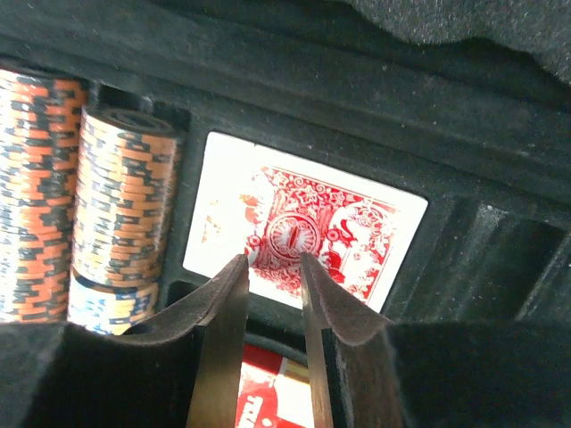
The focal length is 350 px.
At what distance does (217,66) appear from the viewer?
96mm

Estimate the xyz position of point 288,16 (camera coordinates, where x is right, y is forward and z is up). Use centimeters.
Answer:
(0.0, 9.6, 5.6)

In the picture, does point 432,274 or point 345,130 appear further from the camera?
point 432,274

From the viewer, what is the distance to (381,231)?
0.14m

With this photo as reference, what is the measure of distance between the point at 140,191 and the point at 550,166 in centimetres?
13.4

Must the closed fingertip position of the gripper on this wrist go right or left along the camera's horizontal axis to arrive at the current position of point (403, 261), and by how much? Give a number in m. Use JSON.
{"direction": "right", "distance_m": 0.053}

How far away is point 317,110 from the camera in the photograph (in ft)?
0.33

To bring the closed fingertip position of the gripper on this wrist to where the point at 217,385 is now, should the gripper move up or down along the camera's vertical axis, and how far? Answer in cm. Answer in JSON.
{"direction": "down", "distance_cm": 2.0}

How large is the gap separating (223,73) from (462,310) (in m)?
0.14

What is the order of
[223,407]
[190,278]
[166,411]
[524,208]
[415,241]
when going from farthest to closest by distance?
1. [190,278]
2. [415,241]
3. [524,208]
4. [223,407]
5. [166,411]

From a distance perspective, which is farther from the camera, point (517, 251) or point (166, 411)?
point (517, 251)

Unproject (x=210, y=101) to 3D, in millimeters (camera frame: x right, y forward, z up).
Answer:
(-27, 120, 40)

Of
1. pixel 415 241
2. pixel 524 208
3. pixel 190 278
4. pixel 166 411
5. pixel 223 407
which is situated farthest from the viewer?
pixel 190 278

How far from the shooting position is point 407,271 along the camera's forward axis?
0.474 ft

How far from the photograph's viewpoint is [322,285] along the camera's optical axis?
0.10 m

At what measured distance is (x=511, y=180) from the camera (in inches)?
4.07

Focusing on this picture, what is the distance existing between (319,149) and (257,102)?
2.7cm

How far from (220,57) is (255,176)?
0.06m

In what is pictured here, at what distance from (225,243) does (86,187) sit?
5.9cm

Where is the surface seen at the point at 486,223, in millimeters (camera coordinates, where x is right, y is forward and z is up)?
(85, 148, -3)

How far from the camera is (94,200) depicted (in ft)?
0.45

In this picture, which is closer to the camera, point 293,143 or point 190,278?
point 293,143

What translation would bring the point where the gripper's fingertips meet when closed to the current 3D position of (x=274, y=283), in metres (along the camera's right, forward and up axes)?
(0.000, 0.007, -0.010)

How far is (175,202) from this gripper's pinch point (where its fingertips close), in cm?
5.1

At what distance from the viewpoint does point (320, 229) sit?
144mm

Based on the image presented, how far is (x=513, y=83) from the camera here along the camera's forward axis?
0.300 feet

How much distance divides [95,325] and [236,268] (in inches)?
3.18
